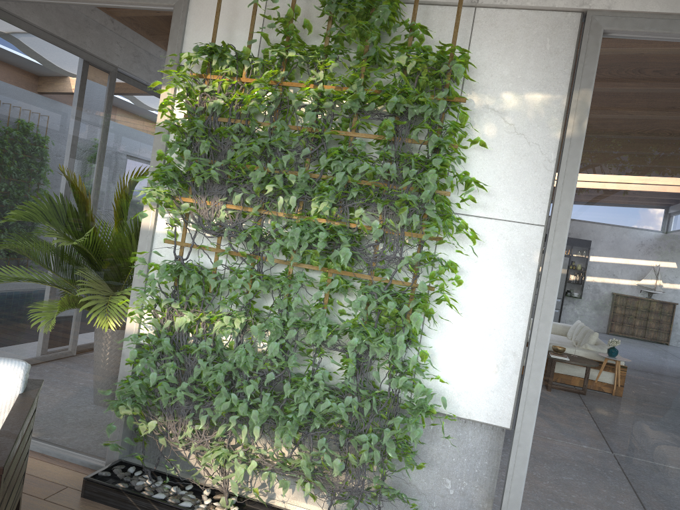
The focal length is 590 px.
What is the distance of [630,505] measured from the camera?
2574mm

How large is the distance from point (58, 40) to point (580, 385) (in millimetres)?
3354

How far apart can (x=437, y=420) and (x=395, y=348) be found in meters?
0.40

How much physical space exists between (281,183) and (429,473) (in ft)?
5.15

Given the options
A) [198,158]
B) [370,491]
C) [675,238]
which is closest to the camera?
[675,238]

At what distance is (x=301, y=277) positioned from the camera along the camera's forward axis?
9.08 ft

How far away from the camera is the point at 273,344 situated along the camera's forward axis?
2.77 m

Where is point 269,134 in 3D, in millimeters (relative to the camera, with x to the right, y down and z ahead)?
(-341, -587, 2868)

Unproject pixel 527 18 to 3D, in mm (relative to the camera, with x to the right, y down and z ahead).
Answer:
(858, -1083, 2693)

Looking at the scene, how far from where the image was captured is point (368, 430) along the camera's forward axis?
272 cm

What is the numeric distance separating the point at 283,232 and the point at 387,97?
786 mm

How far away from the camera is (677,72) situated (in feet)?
8.35

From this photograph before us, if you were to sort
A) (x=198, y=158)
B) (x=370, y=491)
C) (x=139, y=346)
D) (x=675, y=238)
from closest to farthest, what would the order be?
(x=675, y=238), (x=370, y=491), (x=198, y=158), (x=139, y=346)

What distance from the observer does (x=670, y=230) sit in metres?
2.54

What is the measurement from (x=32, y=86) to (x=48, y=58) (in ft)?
0.63

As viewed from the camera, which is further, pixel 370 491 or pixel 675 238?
pixel 370 491

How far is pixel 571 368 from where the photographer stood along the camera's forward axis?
264cm

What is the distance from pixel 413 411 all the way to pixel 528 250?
0.90m

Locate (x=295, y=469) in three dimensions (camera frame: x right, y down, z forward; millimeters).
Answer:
(-216, 1034, 2835)

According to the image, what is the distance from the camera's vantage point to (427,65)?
2.66m

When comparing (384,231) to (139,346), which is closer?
(384,231)

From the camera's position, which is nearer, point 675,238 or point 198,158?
point 675,238

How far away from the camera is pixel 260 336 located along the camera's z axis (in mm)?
2763
